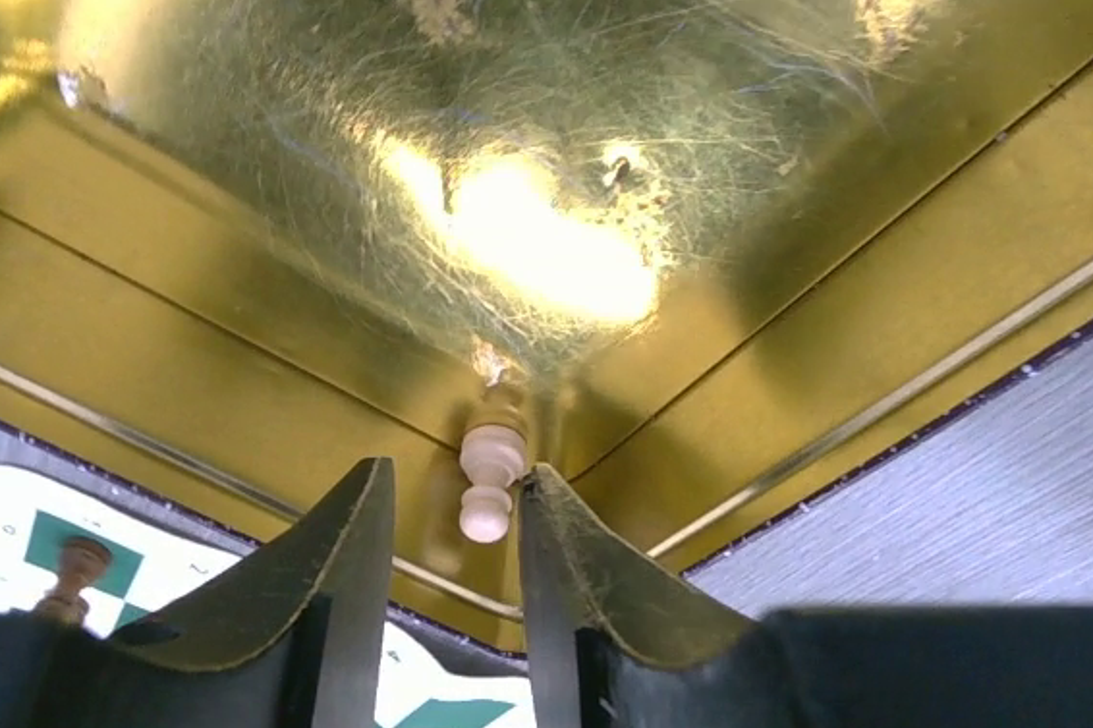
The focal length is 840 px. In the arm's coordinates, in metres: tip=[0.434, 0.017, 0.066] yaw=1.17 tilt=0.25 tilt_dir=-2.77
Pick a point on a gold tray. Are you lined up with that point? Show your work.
Gold tray: at (228, 174)
Spot straight below the gripper: (489, 322)
Gap right in the picture ≈ -0.053 m
Gap up in the picture ≈ 0.033 m
Picture right, in the arm's axes = (cos(yaw), sin(yaw)) = (cos(1.17), sin(1.17)) = (0.390, 0.921)
Picture up, in the arm's axes = (-sin(yaw), cos(yaw)) = (-0.921, 0.390)
Move = gap right × picture right + gap up × picture up = -0.053 × (0.390, 0.921) + 0.033 × (-0.921, 0.390) = (-0.051, -0.036) m
New position = tip + move = (0.434, 0.017) + (-0.051, -0.036) = (0.383, -0.019) m
Distance to move = √((-0.051)² + (-0.036)²) = 0.062 m
Lined up (within 0.02 m)? 0.062 ≥ 0.02, so no
